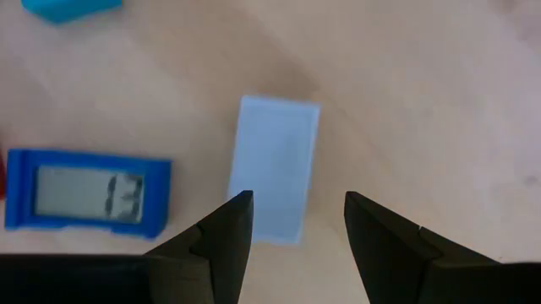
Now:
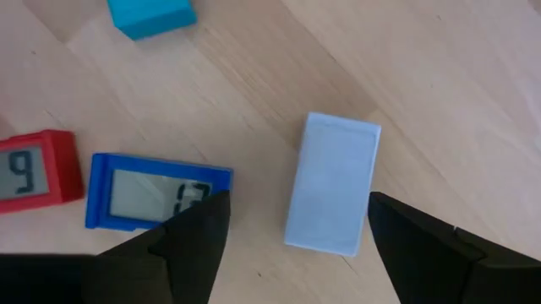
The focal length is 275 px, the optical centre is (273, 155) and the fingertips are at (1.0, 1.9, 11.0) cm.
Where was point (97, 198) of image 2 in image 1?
[18, 197]
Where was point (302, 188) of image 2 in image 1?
[239, 176]
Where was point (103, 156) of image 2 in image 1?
[21, 151]
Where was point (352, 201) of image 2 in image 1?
[291, 187]
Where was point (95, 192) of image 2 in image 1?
[14, 190]
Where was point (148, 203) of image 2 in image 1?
[79, 199]
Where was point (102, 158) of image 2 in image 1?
[20, 153]
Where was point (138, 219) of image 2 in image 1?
[68, 218]
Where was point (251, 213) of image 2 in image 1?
[191, 205]
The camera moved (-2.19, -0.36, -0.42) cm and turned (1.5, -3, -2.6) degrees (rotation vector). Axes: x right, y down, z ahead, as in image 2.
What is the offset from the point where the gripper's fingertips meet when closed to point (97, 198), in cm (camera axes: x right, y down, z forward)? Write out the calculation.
In image 1: (18, 197)
Lens distortion: small
Corrected for the turn = (18, 197) rotated by (-1.5, 3, 2.6) degrees = (41, 191)
Disparity in x = 41 - 97 = -56 px
Pixels from centre = 41 - 273 = -232 px
Depth = (focal length * move right - pixels from centre * move ahead) / disparity = (275 * (-2.19) - (-232) * (-0.42)) / (-56) = (-602.25 - 97.44) / (-56) = -699.69 / (-56) = 12.5 cm
Right of the camera = (x - centre x) * depth / focal length = (97 - 273) * 12.5 / 275 = -8.0 cm
Down from the camera = (y - centre y) * depth / focal length = (198 - 155) * 12.5 / 275 = 2.0 cm
Offset = (right, down, depth) - fingertips = (-8.0, 2.0, 12.5) - (1.0, 1.9, 11.0) = (-9.0, 0.1, 1.5) cm
Would the fingertips close on that exact spot? no
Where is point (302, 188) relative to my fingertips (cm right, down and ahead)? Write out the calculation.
In image 1: (239, 176)
Lens distortion: small
Corrected for the turn = (239, 176) rotated by (-1.5, 3, 2.6) degrees = (252, 182)
Disparity in x = 252 - 302 = -50 px
Pixels from centre = 252 - 273 = -21 px
Depth = (focal length * move right - pixels from centre * move ahead) / disparity = (275 * (-2.19) - (-21) * (-0.42)) / (-50) = (-602.25 - 8.82) / (-50) = -611.07 / (-50) = 12.2 cm
Right of the camera = (x - centre x) * depth / focal length = (302 - 273) * 12.2 / 275 = 1.3 cm
Down from the camera = (y - centre y) * depth / focal length = (188 - 155) * 12.2 / 275 = 1.5 cm
Offset = (right, down, depth) - fingertips = (1.3, 1.5, 12.2) - (1.0, 1.9, 11.0) = (0.3, -0.4, 1.2) cm
Would the fingertips close on that exact spot? maybe
